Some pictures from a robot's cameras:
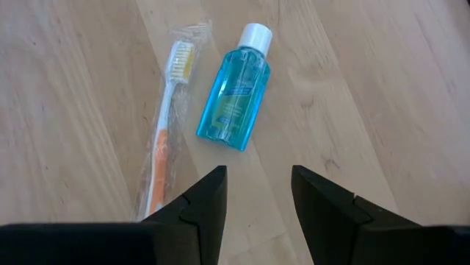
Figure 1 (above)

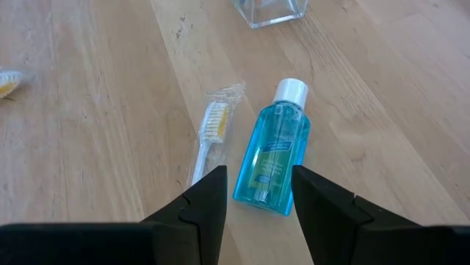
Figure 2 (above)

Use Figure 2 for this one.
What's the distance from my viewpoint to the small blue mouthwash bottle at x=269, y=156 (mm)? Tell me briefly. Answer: The small blue mouthwash bottle at x=269, y=156 appears at a camera distance of 143 millimeters.
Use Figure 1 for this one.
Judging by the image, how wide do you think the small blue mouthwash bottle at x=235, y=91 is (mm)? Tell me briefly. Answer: The width across the small blue mouthwash bottle at x=235, y=91 works out to 36 millimeters.
